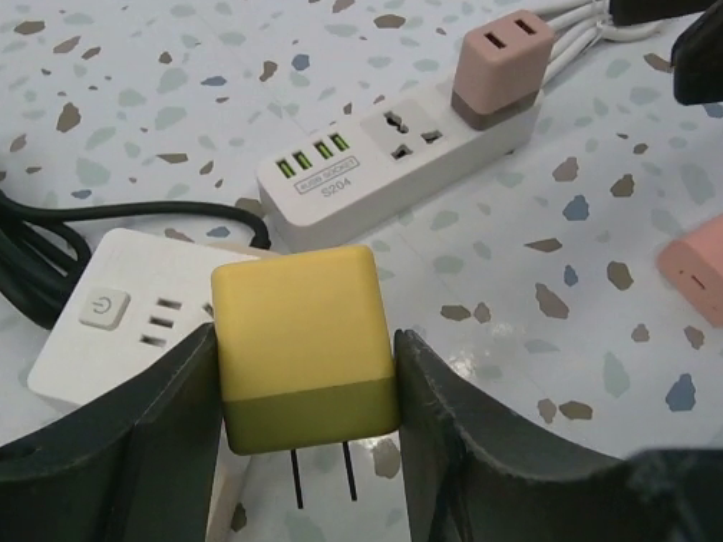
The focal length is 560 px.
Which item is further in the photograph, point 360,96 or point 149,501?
point 360,96

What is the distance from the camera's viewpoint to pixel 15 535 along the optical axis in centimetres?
4.9

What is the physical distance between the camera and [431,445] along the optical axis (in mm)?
90

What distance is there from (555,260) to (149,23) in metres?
0.310

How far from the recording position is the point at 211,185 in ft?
1.004

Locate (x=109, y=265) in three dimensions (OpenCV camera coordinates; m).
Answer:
(-0.081, -0.002, 0.177)

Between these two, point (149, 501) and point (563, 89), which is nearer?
point (149, 501)

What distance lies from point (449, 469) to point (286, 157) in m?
0.223

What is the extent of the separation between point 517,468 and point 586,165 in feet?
0.931

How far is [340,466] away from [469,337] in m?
0.082

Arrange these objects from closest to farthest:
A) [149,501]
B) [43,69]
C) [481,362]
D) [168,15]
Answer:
[149,501] → [481,362] → [43,69] → [168,15]

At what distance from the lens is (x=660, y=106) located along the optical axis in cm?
33.5

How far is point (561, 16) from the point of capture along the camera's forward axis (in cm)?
33.1

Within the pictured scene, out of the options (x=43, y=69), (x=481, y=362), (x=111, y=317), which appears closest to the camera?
(x=111, y=317)

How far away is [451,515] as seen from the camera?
0.076m

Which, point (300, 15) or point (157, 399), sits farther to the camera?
point (300, 15)

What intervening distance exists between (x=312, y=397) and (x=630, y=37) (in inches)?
13.82

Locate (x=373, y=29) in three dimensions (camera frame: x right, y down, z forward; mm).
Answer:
(8, -163, 371)

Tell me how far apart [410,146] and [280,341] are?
0.588 feet

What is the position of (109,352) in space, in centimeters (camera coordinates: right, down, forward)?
(-7.4, 2.4, 16.2)

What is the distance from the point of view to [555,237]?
28.9cm

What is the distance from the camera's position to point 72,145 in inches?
12.62

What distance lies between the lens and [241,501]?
22.7cm
